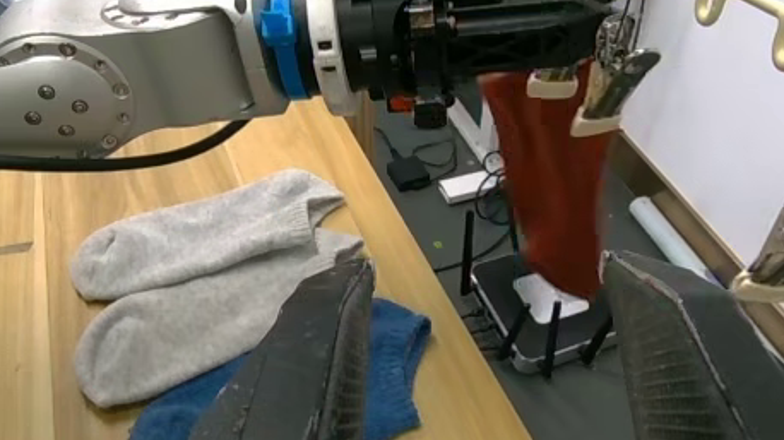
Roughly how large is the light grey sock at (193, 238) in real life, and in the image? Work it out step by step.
Real size ≈ 19.1 cm
Opposite edges: (72, 276), (340, 193)
Apparent size = √((340 - 72)² + (276 - 193)²) = 281 px
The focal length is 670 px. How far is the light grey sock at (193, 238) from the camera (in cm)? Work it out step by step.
Depth = focal length · real size / apparent size = 670 · 19.1 / 281 = 45.5 cm
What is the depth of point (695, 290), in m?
0.080
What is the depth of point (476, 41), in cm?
26.0
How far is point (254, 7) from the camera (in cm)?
25.1
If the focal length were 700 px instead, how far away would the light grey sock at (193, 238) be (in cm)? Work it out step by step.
Depth = focal length · real size / apparent size = 700 · 19.1 / 281 = 47.6 cm
